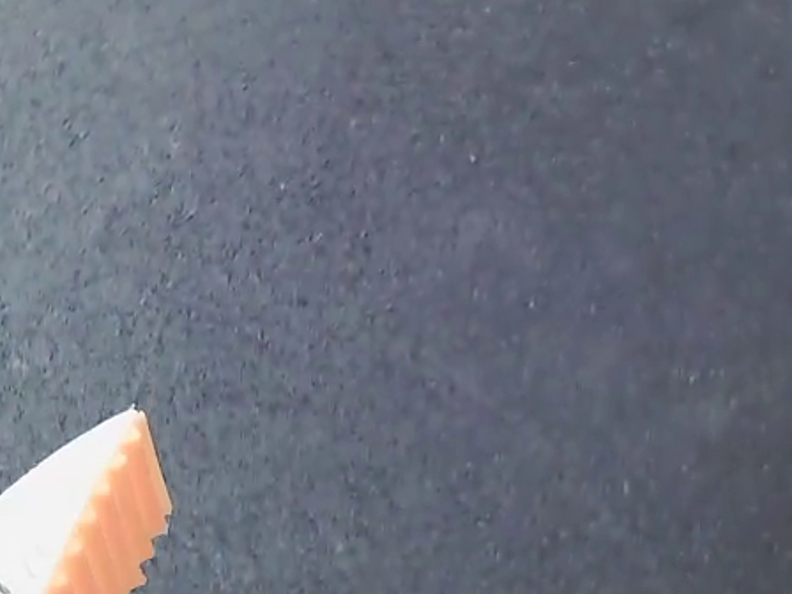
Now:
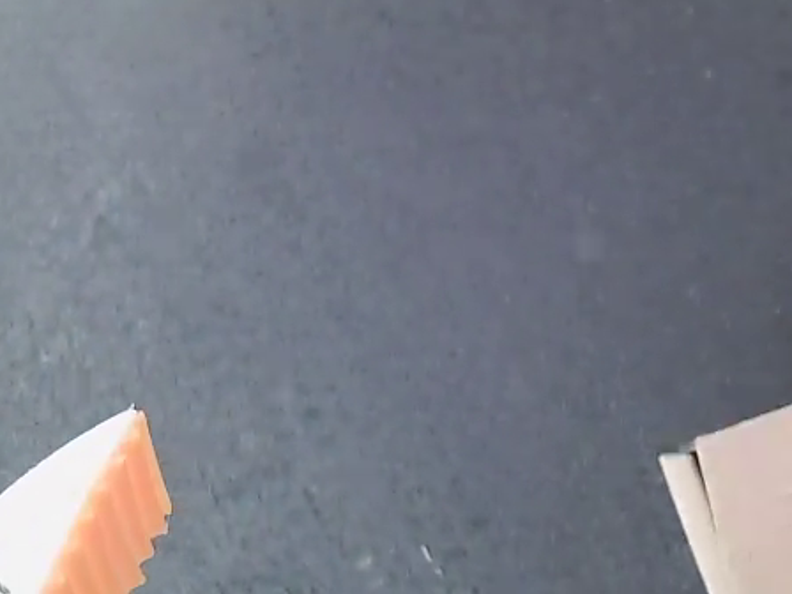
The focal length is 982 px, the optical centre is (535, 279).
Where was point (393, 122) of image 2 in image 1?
[509, 209]
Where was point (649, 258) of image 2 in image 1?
[776, 441]
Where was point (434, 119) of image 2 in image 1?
[559, 219]
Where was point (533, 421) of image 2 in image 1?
[622, 592]
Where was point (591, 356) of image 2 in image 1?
[698, 533]
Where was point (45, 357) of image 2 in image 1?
[14, 362]
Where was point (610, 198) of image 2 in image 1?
[746, 365]
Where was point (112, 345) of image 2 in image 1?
[106, 374]
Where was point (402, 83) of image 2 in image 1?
[526, 165]
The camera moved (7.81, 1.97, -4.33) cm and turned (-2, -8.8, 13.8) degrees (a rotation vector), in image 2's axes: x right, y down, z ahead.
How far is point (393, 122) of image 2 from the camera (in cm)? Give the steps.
Match in image 1: (509, 209)
Lens distortion: small
Without the rotation = (509, 209) rotated by (2, 8.8, -13.8) degrees = (639, 164)
Disparity in x = 639 - 393 = 246 px
Pixels from centre = 639 - 535 = 104 px
Depth = (focal length * move right - pixels from centre * move ahead) / disparity = (982 * 7.81 - 104 * (-4.33)) / 246 = (7669.42 - (-450.32)) / 246 = 8119.74 / 246 = 33.0 cm
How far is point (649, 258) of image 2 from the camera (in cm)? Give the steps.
Match in image 1: (776, 441)
Lens distortion: too large to triangulate
Estimated depth: about 28.7 cm
